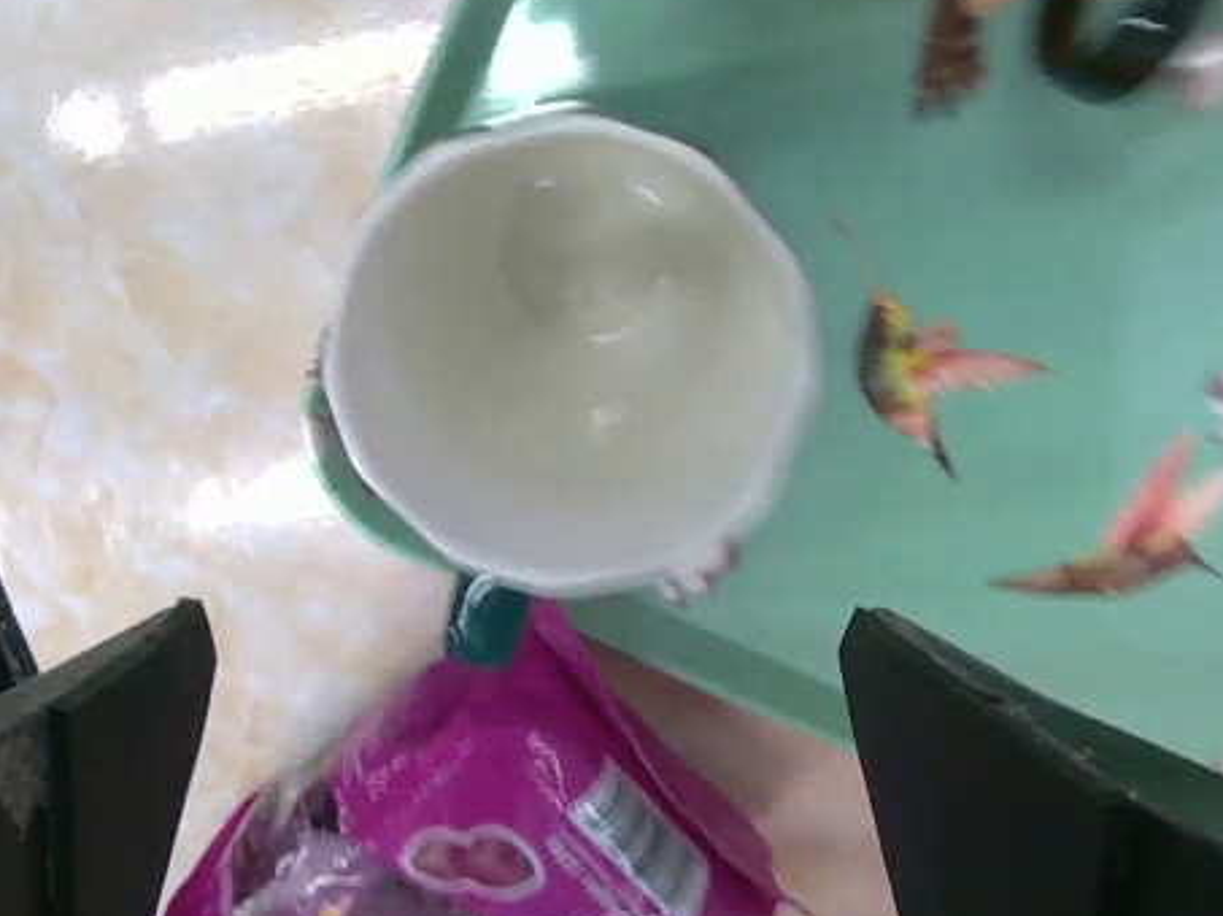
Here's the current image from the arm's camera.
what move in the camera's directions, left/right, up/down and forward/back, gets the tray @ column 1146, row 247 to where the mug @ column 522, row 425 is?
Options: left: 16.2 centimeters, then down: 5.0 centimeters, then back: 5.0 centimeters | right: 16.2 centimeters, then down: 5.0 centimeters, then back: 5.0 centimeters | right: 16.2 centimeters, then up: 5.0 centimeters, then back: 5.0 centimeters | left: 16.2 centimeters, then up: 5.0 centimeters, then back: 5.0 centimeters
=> left: 16.2 centimeters, then down: 5.0 centimeters, then back: 5.0 centimeters
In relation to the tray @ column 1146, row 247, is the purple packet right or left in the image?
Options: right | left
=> left
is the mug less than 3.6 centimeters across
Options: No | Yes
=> No
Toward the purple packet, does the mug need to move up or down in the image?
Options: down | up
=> down
